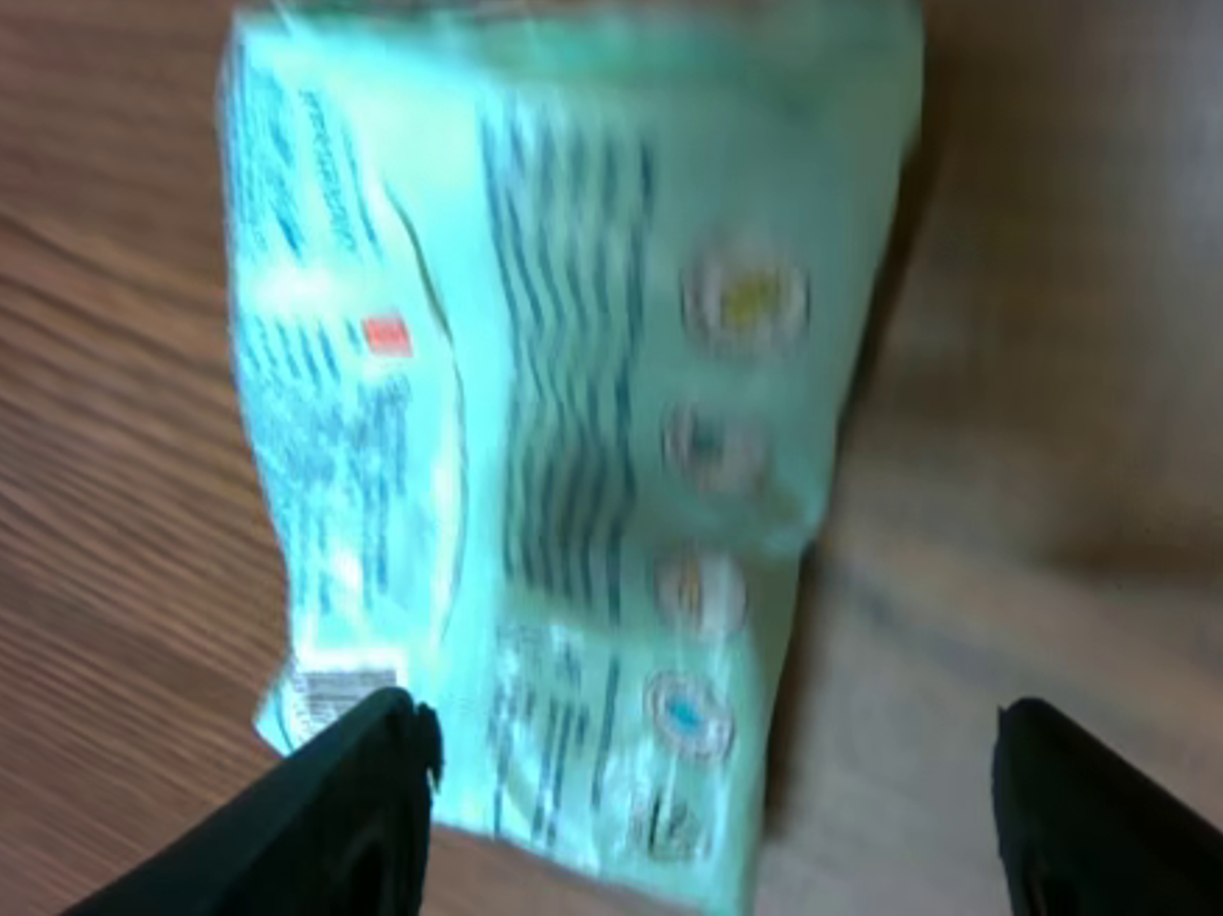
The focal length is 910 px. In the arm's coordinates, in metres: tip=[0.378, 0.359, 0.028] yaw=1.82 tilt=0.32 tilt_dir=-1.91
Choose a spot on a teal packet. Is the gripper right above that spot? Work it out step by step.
Teal packet: at (559, 191)
Spot straight below the gripper: (780, 640)
Error right in the picture ≈ -0.019 m
Error up in the picture ≈ 0.055 m
Picture right, in the arm's axes = (cos(yaw), sin(yaw)) = (cos(1.82), sin(1.82)) = (-0.247, 0.969)
Picture up, in the arm's axes = (-sin(yaw), cos(yaw)) = (-0.969, -0.247)
Move = error right × picture right + error up × picture up = -0.019 × (-0.247, 0.969) + 0.055 × (-0.969, -0.247) = (-0.049, -0.032) m
Goal = tip + move = (0.378, 0.359) + (-0.049, -0.032) = (0.329, 0.327) m
Distance to move = √((-0.049)² + (-0.032)²) = 0.059 m
Lined up (within 0.02 m)? 0.059 ≥ 0.02, so no
